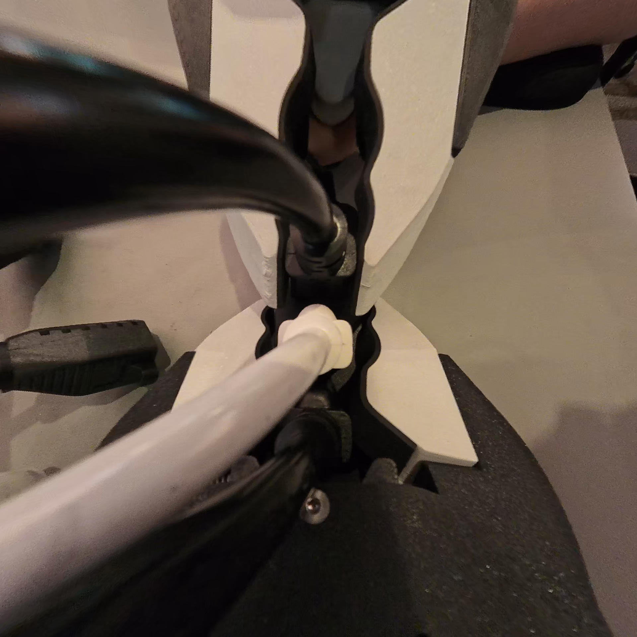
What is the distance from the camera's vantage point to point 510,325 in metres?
0.15

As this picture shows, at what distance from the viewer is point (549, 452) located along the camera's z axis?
135 mm

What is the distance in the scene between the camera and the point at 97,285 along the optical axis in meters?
0.15

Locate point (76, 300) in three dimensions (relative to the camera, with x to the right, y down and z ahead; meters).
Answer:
(-0.133, -0.010, 0.147)

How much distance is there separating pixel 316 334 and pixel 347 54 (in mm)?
100

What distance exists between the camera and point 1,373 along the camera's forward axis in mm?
90

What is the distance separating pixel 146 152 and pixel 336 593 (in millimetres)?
61

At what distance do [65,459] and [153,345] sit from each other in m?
0.07

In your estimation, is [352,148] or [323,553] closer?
[323,553]

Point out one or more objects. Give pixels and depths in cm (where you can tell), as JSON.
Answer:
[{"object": "white plug", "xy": [320, 337], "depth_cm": 7.2}, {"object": "power strip", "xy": [344, 379]}]

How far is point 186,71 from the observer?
75mm

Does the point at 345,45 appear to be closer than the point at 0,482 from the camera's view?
Yes

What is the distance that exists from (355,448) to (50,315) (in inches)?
6.90

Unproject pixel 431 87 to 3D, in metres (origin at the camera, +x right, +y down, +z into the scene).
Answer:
(0.032, -0.065, 0.075)

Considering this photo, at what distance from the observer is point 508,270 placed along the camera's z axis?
0.16 m

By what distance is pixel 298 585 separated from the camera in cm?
4.0

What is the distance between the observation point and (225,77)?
0.07 metres

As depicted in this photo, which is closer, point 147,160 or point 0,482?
point 147,160
